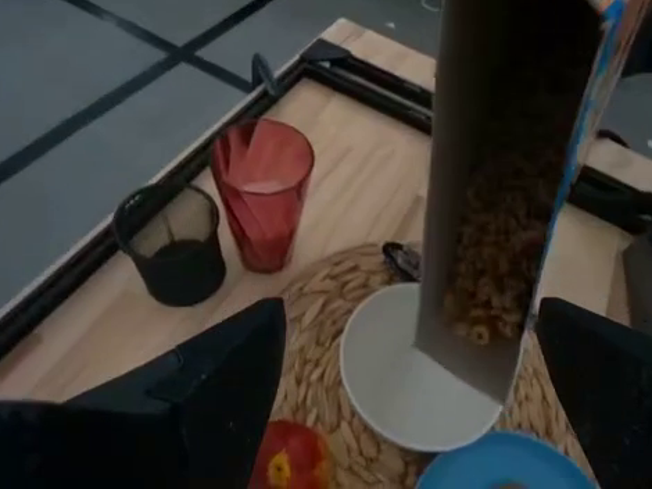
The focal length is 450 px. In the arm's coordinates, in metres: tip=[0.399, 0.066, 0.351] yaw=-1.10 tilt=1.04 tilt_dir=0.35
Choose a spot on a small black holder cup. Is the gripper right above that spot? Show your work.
Small black holder cup: pixel (172, 239)
Where the gripper would land: below the image
Error right in the image ~ -0.178 m
Error up in the image ~ 0.254 m
Image right, in the arm's axes = (cos(yaw), sin(yaw)) = (cos(-1.10), sin(-1.10)) = (0.454, -0.891)
Image up, in the arm's axes = (-sin(yaw), cos(yaw)) = (0.891, 0.454)
Move = error right * image right + error up * image up = -0.178 * (0.454, -0.891) + 0.254 * (0.891, 0.454) = (0.146, 0.274) m
Goal = tip + move = (0.399, 0.066) + (0.146, 0.274) = (0.545, 0.340) m
Distance to move = sqrt(0.146**2 + 0.274**2) = 0.310 m
Lined up (within 0.02 m)? 0.310 >= 0.02, so no
